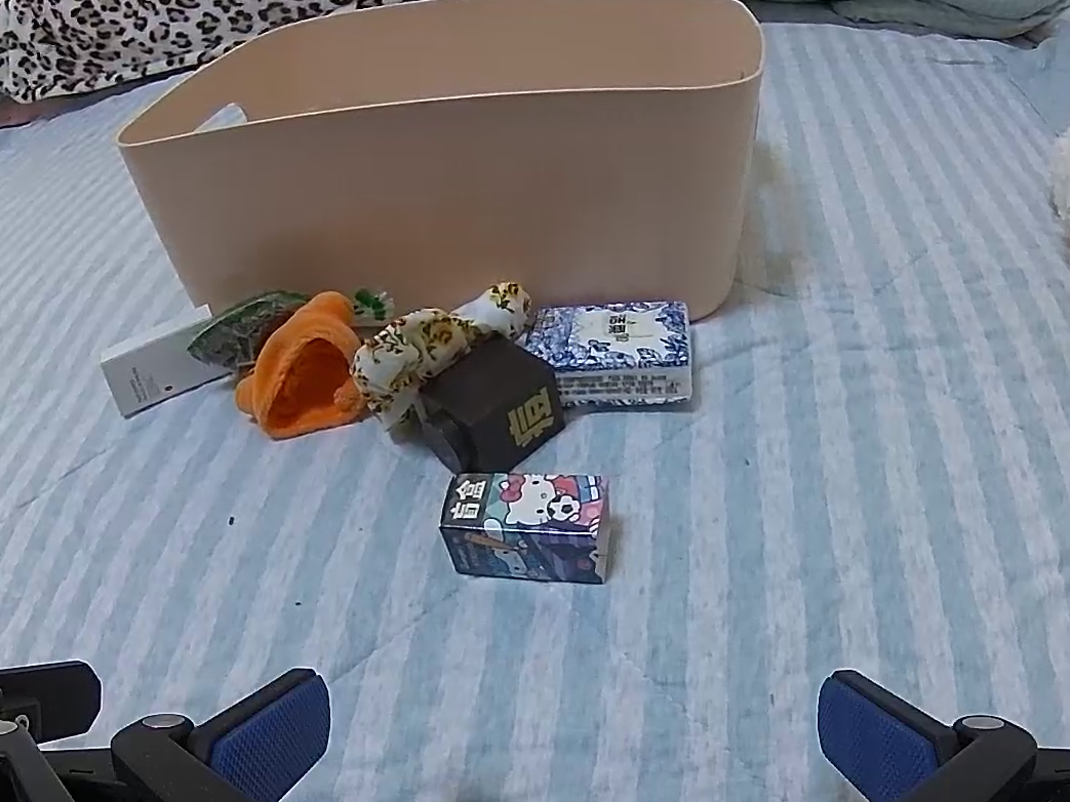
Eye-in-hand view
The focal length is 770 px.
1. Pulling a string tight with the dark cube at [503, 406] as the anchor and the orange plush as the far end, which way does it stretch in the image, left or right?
Left
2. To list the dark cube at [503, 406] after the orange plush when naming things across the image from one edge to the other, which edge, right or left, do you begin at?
Left
